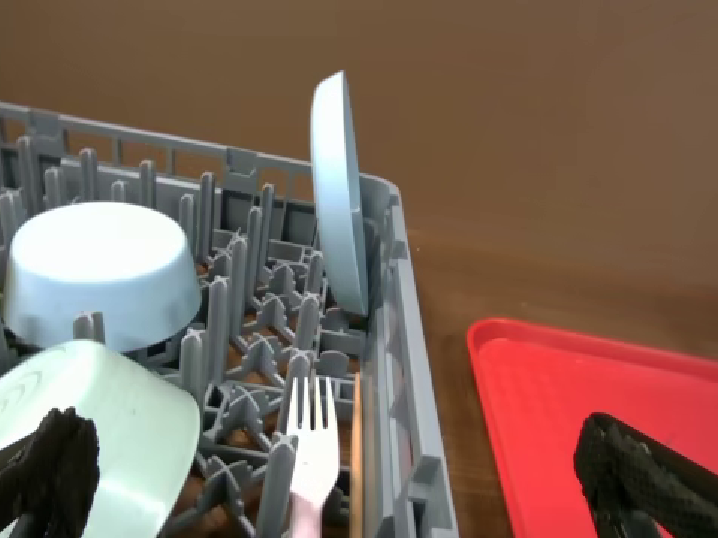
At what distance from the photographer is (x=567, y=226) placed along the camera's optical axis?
2.078 feet

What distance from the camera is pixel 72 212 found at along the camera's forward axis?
0.300m

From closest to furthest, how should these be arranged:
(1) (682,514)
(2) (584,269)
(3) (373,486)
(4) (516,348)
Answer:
1. (1) (682,514)
2. (3) (373,486)
3. (4) (516,348)
4. (2) (584,269)

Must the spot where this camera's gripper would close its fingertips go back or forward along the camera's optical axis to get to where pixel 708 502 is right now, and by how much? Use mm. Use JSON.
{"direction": "back", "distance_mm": 31}

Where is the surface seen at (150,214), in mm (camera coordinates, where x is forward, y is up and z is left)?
(318, 37, 140)

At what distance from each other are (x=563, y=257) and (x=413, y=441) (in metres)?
0.520

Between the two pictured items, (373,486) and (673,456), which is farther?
(373,486)

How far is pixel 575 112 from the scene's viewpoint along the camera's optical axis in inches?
22.24

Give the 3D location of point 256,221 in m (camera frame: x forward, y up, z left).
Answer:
(0.377, 0.037, 0.081)

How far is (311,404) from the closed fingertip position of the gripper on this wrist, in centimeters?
14.5

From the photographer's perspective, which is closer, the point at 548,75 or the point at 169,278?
the point at 169,278

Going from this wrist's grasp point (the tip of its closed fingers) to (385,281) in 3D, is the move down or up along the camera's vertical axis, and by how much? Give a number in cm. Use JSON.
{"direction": "up", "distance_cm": 2.4}

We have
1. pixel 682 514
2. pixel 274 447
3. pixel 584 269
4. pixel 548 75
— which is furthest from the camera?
pixel 584 269

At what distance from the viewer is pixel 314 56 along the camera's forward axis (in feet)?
1.768

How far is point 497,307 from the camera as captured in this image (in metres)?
0.502

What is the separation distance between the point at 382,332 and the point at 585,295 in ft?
1.144

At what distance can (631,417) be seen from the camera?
0.392 m

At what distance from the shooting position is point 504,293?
0.531 meters

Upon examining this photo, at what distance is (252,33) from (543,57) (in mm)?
321

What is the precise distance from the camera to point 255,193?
467mm

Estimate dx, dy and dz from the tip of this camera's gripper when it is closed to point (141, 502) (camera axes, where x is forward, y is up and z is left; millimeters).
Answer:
(44, -35, 59)

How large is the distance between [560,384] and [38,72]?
0.651 m

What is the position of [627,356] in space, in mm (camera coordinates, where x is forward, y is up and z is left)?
(458, -81, -248)

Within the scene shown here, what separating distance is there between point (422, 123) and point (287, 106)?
15.9 cm

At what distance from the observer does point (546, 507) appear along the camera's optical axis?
301mm

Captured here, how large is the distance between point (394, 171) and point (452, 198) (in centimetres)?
8.2

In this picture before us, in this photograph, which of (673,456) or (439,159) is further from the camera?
(439,159)
